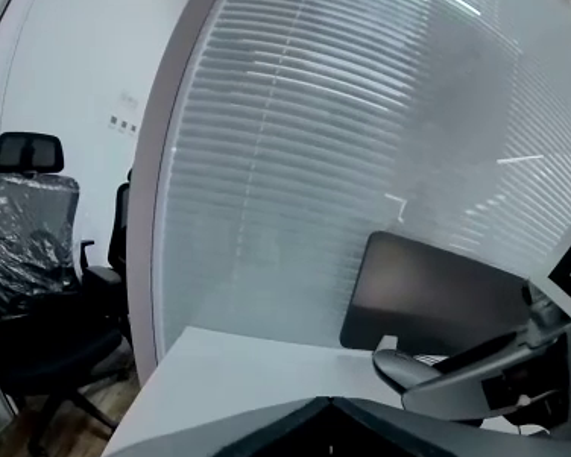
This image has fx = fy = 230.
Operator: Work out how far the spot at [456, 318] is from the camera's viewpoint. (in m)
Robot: 0.388 m.
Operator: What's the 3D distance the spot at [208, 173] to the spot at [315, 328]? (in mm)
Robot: 357 mm.
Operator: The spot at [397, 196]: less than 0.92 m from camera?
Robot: Yes.
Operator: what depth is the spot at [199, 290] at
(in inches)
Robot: 17.0 in.
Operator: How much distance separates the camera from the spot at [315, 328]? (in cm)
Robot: 42.5 cm.
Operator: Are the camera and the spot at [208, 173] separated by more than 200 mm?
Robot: Yes.
